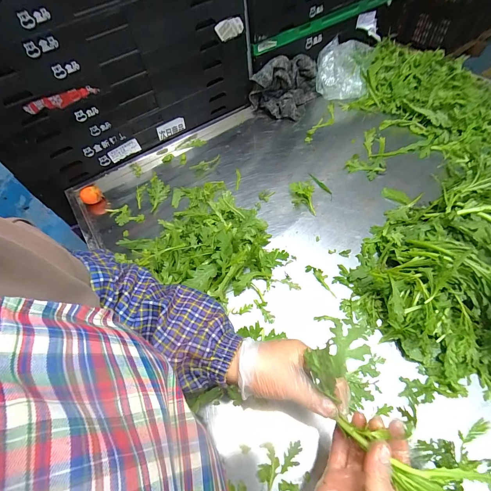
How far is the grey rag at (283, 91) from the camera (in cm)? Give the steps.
Opposite edges: (248, 96), (316, 95)
Actual span ~ 18.6 cm
Apparent span = sqrt((316 - 248)**2 + (96 - 95)**2) = 68 px
Focal length ~ 280 px
Distance from the camera = focal length * actual span / apparent span = 280 * 18.6 / 68 = 76.6 cm
